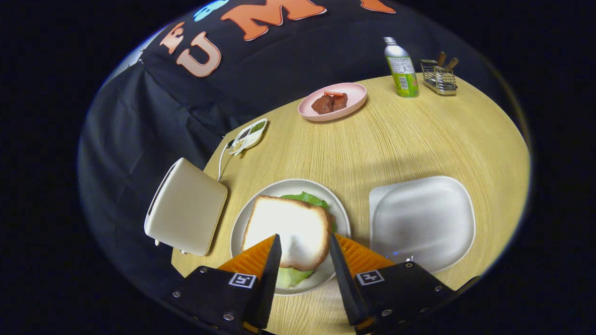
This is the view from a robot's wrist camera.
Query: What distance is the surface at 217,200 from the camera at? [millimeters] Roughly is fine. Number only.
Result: 334
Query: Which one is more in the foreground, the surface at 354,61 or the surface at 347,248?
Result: surface at 347,248
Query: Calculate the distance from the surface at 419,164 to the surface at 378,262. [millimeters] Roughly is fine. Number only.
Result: 184
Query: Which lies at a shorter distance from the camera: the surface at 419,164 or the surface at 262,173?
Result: surface at 419,164
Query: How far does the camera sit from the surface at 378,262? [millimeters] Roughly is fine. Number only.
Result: 78
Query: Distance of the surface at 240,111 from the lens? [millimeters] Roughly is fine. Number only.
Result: 846
